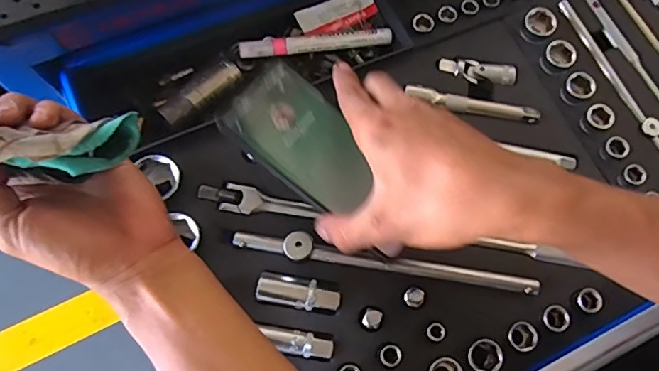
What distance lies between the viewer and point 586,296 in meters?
0.383

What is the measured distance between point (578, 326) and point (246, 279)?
0.847 ft

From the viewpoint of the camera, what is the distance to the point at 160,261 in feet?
1.074

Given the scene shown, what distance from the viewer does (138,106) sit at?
1.507 ft

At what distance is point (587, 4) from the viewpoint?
0.479 meters

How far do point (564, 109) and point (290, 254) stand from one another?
0.907 feet

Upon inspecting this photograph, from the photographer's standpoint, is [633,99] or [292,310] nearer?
[292,310]

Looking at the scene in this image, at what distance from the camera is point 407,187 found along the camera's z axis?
0.295m

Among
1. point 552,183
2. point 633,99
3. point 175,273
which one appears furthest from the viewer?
point 633,99

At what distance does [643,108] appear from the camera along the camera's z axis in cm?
44.6

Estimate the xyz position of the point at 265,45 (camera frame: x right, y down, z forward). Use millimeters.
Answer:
(-56, -123, 449)

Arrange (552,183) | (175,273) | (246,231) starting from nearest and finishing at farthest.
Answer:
1. (552,183)
2. (175,273)
3. (246,231)

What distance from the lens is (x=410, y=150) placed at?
0.293 m

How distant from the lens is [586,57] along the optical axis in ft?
1.516

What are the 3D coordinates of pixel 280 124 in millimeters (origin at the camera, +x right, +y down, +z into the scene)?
(-35, -45, 370)

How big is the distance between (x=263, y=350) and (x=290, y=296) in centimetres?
8.0

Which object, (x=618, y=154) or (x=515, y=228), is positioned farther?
(x=618, y=154)

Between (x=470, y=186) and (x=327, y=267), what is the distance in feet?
0.524

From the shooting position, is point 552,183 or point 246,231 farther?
point 246,231

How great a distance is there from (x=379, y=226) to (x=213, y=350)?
125 millimetres

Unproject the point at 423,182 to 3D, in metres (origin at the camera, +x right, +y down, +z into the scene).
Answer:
(0.055, -0.002, 0.289)

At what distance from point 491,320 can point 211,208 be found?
0.780ft

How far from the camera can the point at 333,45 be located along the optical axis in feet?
1.506
